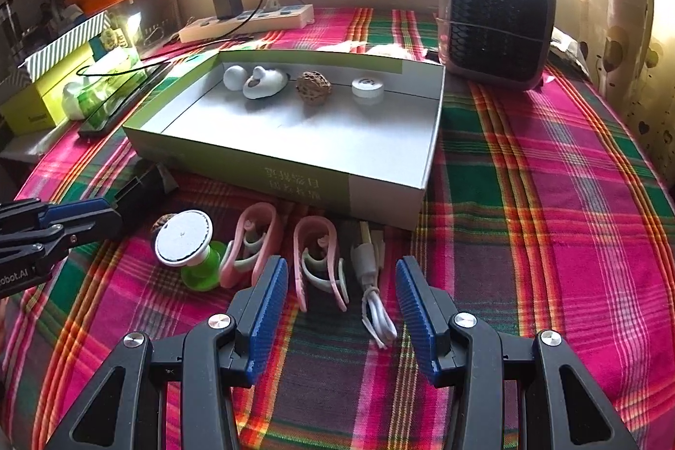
Which way in the image, up or down, should the robot move the walnut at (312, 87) to put it at the pink curved plastic clip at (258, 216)?
=> Down
Which is it for the walnut to reach the pink curved plastic clip: farther from the camera, or closer to it?
=> Closer
Would the walnut be too wide to fit between fingers spread 50 millimetres apart?
=> No
